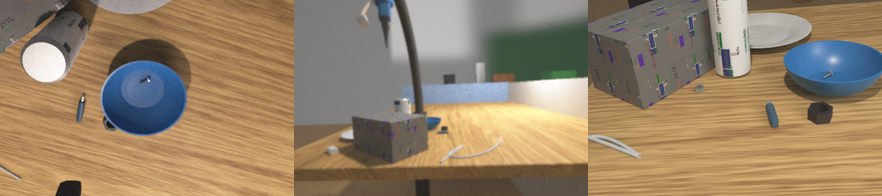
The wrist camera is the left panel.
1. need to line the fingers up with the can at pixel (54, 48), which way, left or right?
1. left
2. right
1. left
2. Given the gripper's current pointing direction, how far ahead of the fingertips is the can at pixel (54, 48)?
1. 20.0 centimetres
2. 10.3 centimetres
1. 20.0 centimetres
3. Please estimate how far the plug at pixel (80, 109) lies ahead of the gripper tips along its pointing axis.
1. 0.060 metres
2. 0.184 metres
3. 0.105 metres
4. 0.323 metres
4. 0.323 metres
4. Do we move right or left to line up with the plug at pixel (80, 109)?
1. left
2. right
1. left
